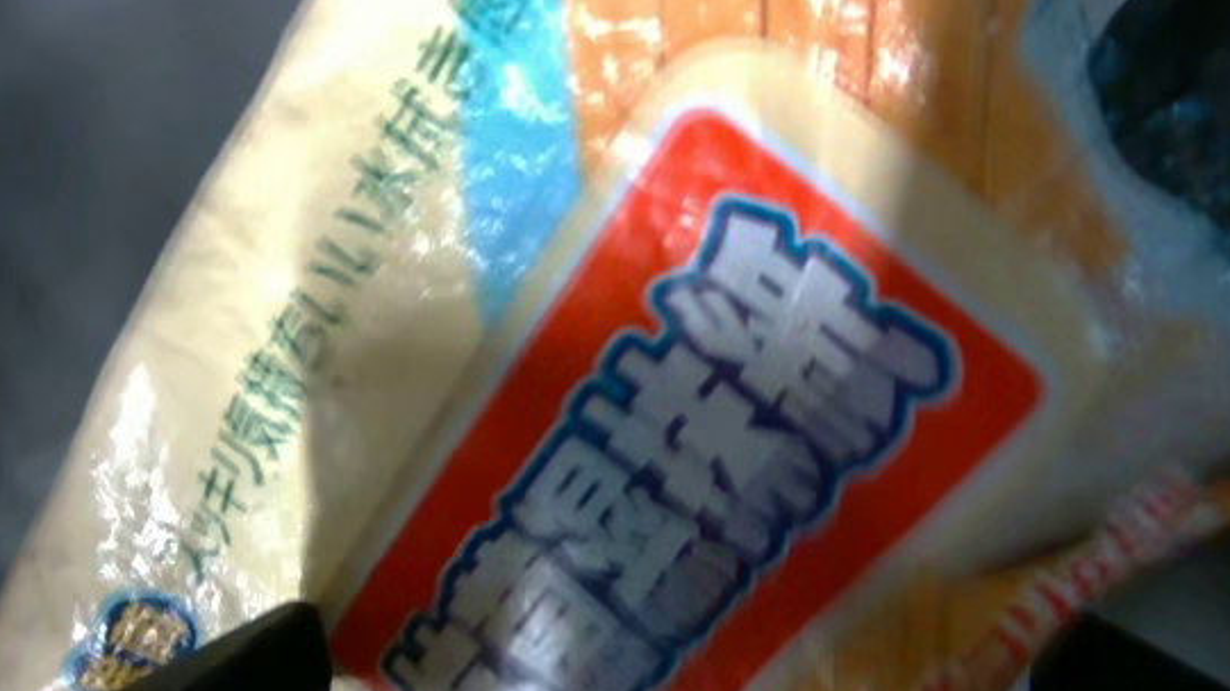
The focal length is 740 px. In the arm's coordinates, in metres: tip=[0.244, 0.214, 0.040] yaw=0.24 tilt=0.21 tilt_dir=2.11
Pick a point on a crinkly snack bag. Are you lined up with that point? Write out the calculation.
Crinkly snack bag: at (717, 408)
Where the gripper would land: (668, 646)
Offset right in the image: about 0.006 m
Offset up in the image: about 0.032 m
Image right, in the arm's axes = (cos(yaw), sin(yaw)) = (cos(0.24), sin(0.24)) = (0.971, 0.238)
Image up, in the arm's axes = (-sin(yaw), cos(yaw)) = (-0.238, 0.971)
Move = offset right * image right + offset up * image up = 0.006 * (0.971, 0.238) + 0.032 * (-0.238, 0.971) = (-0.002, 0.033) m
New position = tip + move = (0.244, 0.214) + (-0.002, 0.033) = (0.242, 0.247) m
Length of the move = sqrt((-0.002)^2 + 0.033^2) = 0.033 m
Lined up (within 0.02 m)? 0.033 >= 0.02, so no
